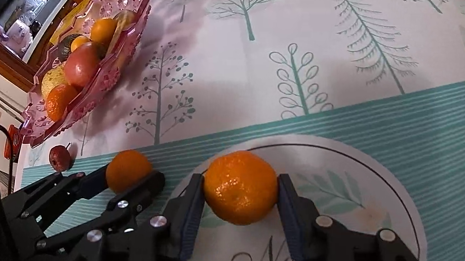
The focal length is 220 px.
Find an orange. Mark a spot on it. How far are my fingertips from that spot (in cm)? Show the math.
Where the fingertips would meet: at (241, 182), depth ≈ 12.9 cm
Orange: at (240, 183), depth ≈ 10.2 cm
Ahead = object depth − fingertip depth = 10.2 − 12.9 = -2.7 cm
Right of the fingertips ≈ -0.1 cm
Down from the fingertips ≈ -0.7 cm
Total distance = √(ahead² + right² + down²) = √((-2.7)² + (-0.1)² + (-0.7)²) = 2.8 cm
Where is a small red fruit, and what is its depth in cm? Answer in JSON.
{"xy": [60, 159], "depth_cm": 20.0}
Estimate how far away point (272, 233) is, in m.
0.127
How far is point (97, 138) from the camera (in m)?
0.218
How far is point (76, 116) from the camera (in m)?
0.165
